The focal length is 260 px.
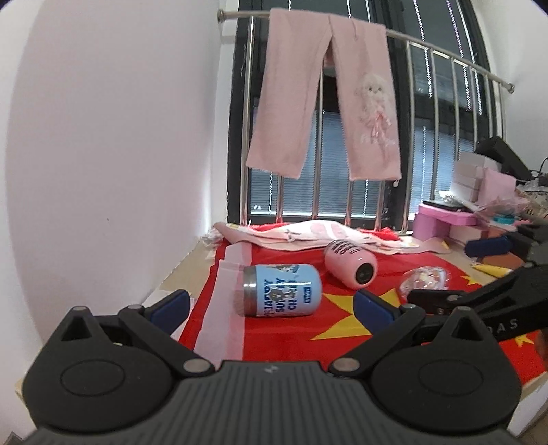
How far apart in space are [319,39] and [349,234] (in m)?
0.690

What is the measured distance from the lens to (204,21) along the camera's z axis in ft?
1.859

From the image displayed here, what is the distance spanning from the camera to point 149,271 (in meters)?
0.417

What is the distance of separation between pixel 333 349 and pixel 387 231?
2.336 feet

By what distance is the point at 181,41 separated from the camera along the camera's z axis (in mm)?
437

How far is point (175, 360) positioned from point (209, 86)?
0.896 meters

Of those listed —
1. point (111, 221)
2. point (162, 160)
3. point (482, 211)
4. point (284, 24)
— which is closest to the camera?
point (111, 221)

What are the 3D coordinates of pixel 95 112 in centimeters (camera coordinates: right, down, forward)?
(-20.6, -13.6, 22.2)

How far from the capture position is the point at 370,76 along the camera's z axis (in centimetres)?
71.7

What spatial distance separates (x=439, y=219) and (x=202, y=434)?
95.6 cm

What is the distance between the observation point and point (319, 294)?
1.172 feet

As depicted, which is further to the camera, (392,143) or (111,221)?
(392,143)

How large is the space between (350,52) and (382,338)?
95.6 centimetres

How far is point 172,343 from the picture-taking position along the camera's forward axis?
70 millimetres

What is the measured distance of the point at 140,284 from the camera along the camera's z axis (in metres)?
0.376

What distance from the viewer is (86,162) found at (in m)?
0.224

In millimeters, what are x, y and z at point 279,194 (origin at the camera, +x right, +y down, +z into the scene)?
(24, -121, 880)

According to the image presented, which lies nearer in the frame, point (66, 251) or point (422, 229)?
point (66, 251)

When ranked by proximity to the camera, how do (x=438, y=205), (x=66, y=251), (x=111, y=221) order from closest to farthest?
1. (x=66, y=251)
2. (x=111, y=221)
3. (x=438, y=205)

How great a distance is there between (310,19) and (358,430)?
103.9 cm

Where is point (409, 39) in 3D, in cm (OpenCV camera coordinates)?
(56.9, -79.3, 73.4)

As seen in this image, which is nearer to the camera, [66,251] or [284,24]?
[66,251]

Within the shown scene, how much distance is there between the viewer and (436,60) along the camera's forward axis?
801 mm
